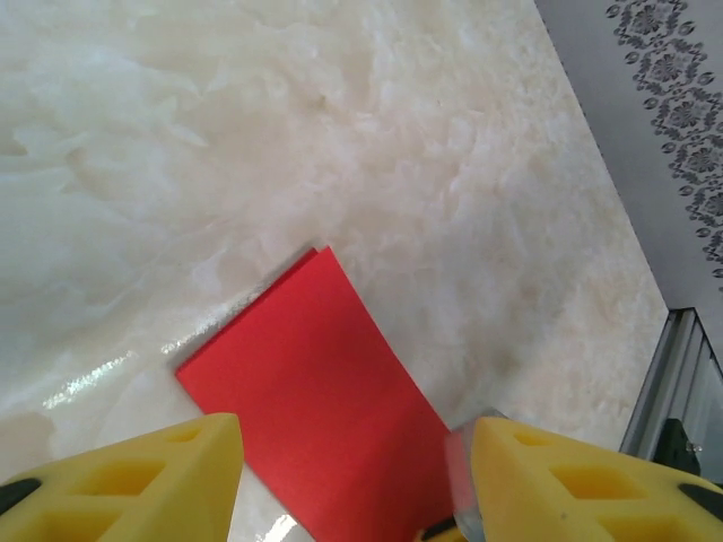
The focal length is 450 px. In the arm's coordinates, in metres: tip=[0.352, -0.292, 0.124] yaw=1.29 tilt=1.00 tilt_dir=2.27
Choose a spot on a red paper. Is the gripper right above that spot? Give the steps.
Red paper: at (345, 437)
Going straight down, the gripper lands at: (176, 427)
Offset right in the picture ≈ 0.081 m
Offset up in the picture ≈ -0.005 m
Picture right, in the arm's axes = (cos(yaw), sin(yaw)) = (cos(1.29), sin(1.29)) = (0.277, 0.961)
Picture up, in the arm's axes = (-sin(yaw), cos(yaw)) = (-0.961, 0.277)
Move = offset right × picture right + offset up × picture up = 0.081 × (0.277, 0.961) + (-0.005) × (-0.961, 0.277) = (0.027, 0.076) m
New position = tip + move = (0.352, -0.292) + (0.027, 0.076) = (0.379, -0.216) m
Length of the move = √(0.027² + 0.076²) = 0.081 m
Lined up (within 0.02 m)? 0.081 ≥ 0.02, so no
